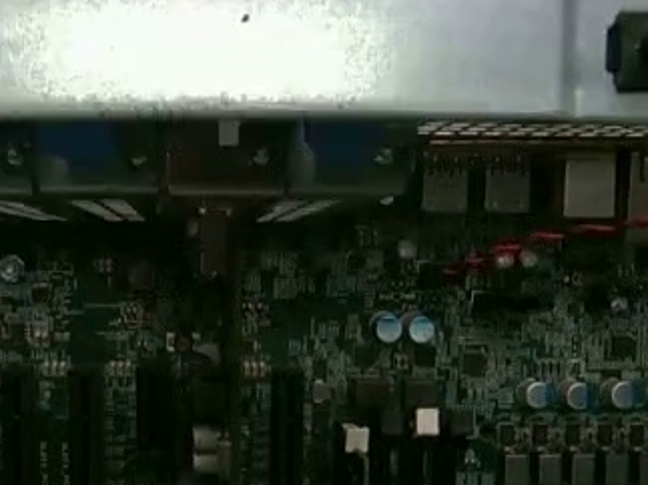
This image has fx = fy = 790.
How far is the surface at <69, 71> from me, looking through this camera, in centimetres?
About 8.8 centimetres from the camera.
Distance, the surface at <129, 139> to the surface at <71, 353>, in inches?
Looks like 4.9 inches.
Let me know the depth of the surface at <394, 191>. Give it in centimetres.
Looks like 13.8 centimetres.
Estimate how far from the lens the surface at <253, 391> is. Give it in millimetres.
Maybe 240 millimetres.
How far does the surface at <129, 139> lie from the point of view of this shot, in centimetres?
Roughly 12.7 centimetres from the viewpoint.
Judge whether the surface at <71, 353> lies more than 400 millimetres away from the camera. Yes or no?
no
